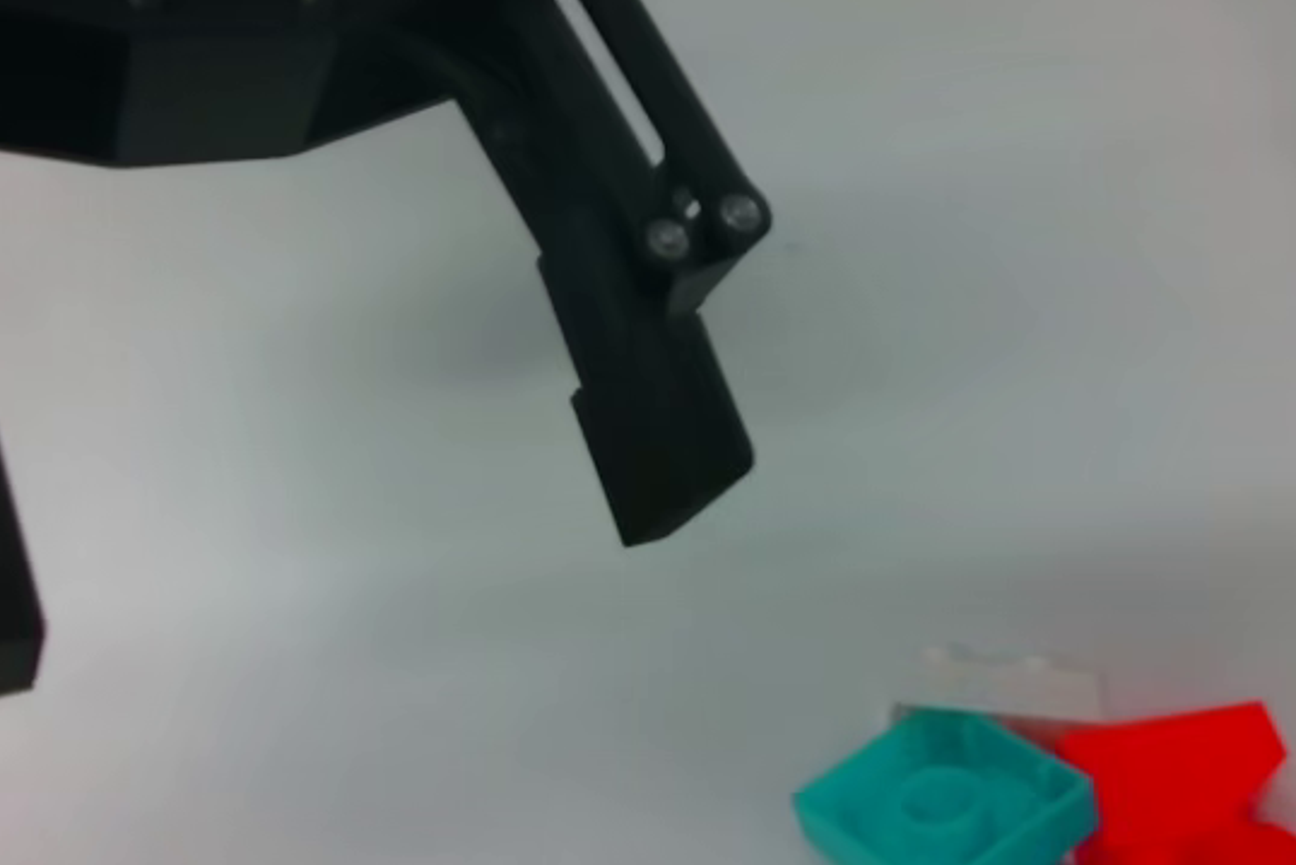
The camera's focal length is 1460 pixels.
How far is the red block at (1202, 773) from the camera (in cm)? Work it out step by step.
Real size ≈ 2.7 cm
Endpoints: (1098, 789), (1279, 762)
Apparent size = sqrt((1279 - 1098)^2 + (789 - 762)^2) = 183 px
Depth = focal length * real size / apparent size = 1460 * 2.7 / 183 = 21.5 cm
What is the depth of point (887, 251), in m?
0.321
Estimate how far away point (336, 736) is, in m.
0.251
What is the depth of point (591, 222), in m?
0.142
